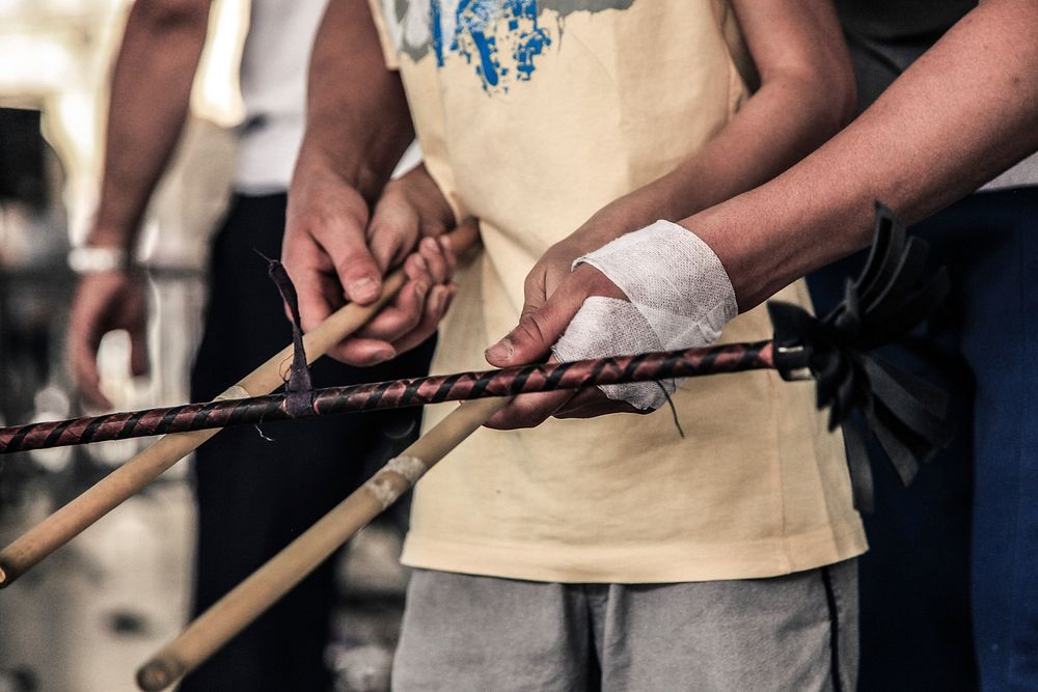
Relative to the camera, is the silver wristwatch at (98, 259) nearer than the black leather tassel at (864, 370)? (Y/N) N
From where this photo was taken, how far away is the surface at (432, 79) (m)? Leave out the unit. 1.450
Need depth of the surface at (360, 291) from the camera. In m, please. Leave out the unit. 1.371
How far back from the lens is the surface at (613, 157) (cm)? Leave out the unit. 134.9
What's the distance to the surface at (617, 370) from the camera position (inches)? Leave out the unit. 43.0
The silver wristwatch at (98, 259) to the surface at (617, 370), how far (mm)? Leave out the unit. 830
